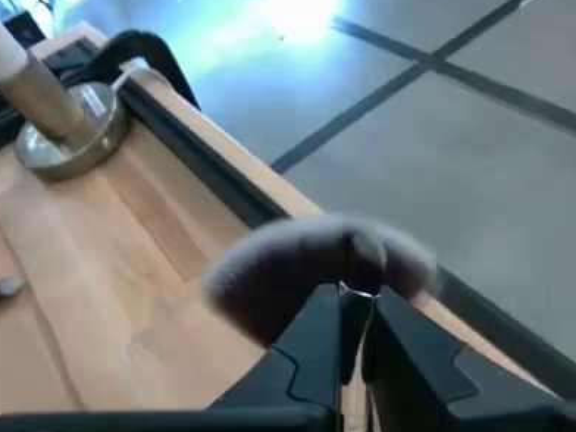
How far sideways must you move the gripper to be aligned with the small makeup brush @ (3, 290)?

217 millimetres to the left

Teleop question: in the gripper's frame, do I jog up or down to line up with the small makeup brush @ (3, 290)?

down

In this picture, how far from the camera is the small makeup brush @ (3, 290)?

314 millimetres

